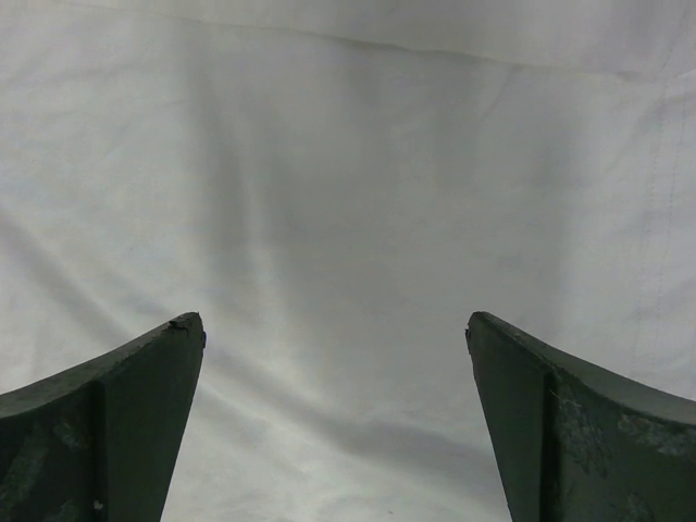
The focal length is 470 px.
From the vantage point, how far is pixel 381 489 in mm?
223

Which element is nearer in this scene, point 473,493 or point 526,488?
point 526,488

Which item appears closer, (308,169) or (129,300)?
(308,169)

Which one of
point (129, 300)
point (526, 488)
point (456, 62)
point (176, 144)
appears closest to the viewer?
point (526, 488)

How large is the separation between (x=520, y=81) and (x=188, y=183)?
0.140 metres

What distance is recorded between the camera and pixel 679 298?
0.184 meters

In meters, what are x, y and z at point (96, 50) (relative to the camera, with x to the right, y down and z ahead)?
(-0.107, -0.090, 0.197)

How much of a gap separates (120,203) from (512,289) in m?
0.175

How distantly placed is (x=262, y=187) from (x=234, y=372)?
3.49 inches

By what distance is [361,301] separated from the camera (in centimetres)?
20.3

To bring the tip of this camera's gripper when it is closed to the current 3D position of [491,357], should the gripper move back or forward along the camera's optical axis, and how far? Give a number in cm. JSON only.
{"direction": "back", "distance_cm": 2.0}

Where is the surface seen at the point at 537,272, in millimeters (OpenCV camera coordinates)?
(76, 5, 190)

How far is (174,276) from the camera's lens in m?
0.215

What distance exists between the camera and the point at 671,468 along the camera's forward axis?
0.195 feet

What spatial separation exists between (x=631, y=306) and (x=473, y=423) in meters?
0.081

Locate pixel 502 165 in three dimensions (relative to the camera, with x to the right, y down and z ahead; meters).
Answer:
(0.059, -0.037, 0.183)

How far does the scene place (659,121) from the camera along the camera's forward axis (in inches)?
6.75

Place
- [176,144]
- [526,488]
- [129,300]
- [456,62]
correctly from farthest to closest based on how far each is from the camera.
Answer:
[129,300] > [176,144] > [456,62] > [526,488]

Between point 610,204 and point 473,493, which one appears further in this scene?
point 473,493

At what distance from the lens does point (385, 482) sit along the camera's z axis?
222 millimetres

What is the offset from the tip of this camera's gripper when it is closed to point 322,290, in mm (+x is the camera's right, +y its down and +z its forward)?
(-7, -7, 56)

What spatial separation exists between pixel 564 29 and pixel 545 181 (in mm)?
54

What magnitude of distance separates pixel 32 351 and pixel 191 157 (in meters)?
0.138

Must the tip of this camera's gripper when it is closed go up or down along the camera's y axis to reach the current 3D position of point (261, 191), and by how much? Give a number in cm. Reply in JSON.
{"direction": "up", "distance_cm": 4.9}

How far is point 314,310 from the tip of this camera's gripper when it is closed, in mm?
60

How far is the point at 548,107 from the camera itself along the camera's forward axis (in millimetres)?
176

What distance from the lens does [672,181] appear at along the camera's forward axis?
17.5 centimetres
